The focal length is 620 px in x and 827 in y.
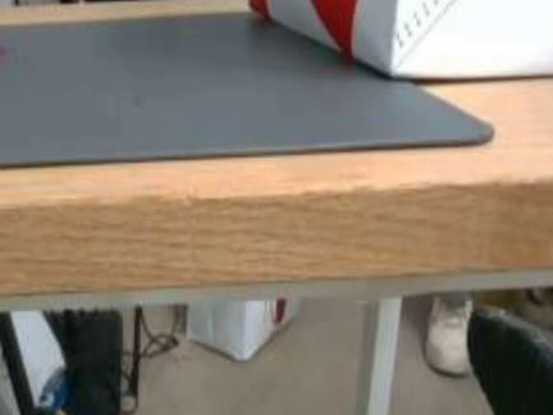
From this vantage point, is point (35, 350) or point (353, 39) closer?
point (353, 39)

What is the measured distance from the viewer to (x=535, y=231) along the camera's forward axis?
0.607 ft

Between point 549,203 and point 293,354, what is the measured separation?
1.541 meters

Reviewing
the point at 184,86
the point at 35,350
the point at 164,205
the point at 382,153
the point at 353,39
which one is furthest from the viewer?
the point at 35,350

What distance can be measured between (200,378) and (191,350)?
110 mm

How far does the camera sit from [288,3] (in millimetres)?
416

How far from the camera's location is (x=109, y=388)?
1301mm

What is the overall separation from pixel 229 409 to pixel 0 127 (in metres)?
1.303

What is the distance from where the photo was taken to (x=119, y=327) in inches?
59.67

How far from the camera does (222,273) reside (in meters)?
0.173

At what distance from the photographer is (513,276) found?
0.621ft

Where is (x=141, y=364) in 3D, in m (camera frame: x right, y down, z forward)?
(-0.353, 0.309, 1.574)

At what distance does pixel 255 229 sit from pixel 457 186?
55 millimetres

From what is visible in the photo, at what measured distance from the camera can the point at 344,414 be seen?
4.925 feet

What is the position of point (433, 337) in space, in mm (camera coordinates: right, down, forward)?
(400, 260, 1706)

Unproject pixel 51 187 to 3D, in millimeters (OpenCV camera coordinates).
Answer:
(-64, -5, 169)

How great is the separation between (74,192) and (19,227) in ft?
0.055

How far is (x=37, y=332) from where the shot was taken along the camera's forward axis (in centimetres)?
120.7

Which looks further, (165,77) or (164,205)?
(165,77)

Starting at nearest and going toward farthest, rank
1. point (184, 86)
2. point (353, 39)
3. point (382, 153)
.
point (382, 153)
point (184, 86)
point (353, 39)

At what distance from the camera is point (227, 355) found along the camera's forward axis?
5.459ft

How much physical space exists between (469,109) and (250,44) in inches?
6.48
